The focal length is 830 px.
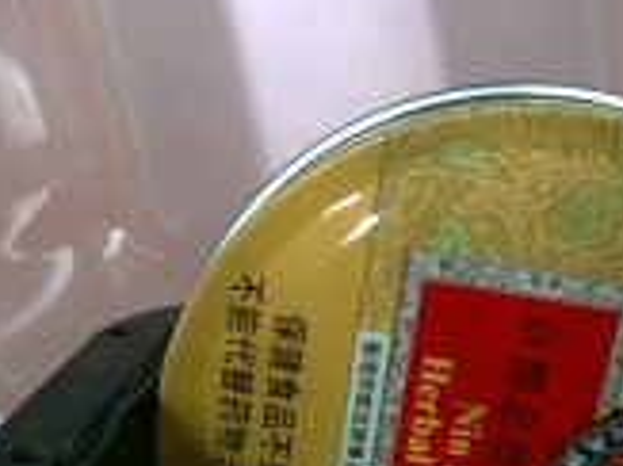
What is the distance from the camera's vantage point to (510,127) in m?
0.06

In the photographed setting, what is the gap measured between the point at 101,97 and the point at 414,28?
0.292ft

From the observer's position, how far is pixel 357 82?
23.9 centimetres

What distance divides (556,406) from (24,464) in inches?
1.62

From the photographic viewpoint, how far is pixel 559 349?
0.06 meters

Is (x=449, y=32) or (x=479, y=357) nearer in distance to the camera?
(x=479, y=357)

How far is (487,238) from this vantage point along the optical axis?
2.52 inches

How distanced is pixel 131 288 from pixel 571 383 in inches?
7.50

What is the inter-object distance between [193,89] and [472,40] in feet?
0.26

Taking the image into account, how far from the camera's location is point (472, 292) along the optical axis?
0.06 m

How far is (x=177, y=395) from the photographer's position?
0.235 feet

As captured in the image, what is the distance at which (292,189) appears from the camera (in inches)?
2.65

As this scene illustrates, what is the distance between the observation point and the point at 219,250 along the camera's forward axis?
2.75 inches

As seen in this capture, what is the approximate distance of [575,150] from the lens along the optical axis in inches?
2.47

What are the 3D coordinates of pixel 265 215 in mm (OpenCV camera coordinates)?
(-3, -1, 68)

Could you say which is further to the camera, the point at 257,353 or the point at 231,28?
the point at 231,28

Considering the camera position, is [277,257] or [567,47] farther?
[567,47]

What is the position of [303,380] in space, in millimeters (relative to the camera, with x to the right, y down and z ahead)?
(0, 12, 68)

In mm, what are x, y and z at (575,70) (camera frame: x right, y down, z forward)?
(76, -47, 236)

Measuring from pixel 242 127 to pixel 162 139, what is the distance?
0.074ft

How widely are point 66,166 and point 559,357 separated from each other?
201 mm
